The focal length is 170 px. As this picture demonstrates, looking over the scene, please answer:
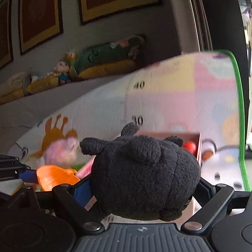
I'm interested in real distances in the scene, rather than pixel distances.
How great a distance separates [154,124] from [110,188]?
33.6 centimetres

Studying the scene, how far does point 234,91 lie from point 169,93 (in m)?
0.160

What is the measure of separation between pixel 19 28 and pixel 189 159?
2.304 meters

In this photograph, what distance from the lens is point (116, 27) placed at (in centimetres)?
119.7

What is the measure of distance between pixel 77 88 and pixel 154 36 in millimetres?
686

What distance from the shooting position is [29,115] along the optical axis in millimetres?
1524

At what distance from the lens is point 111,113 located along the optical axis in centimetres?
47.1

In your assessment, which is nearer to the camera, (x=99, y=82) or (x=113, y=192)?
(x=113, y=192)

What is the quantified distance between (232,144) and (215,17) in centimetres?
67.3

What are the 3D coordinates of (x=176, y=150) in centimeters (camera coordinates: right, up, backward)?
(2.9, -1.5, -9.6)

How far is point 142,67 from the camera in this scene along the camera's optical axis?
110.7 centimetres

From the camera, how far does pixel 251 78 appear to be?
0.996 m

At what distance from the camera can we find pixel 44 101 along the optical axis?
4.616ft

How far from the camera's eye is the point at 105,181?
93mm

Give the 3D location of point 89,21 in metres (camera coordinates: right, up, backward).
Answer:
(-0.333, 0.894, -1.250)

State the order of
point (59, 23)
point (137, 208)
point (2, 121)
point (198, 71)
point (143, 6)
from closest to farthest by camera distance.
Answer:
point (137, 208) < point (198, 71) < point (143, 6) < point (59, 23) < point (2, 121)

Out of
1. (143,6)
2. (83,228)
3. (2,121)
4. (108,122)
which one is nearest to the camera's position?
(83,228)

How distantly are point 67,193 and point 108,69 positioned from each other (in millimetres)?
1107

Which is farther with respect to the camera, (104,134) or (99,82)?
(99,82)

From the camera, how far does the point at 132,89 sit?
457 millimetres

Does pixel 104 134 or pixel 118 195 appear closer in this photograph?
pixel 118 195

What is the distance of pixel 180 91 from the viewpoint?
1.281ft

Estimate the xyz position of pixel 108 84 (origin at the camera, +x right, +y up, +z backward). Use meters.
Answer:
(-0.059, 0.141, -0.563)
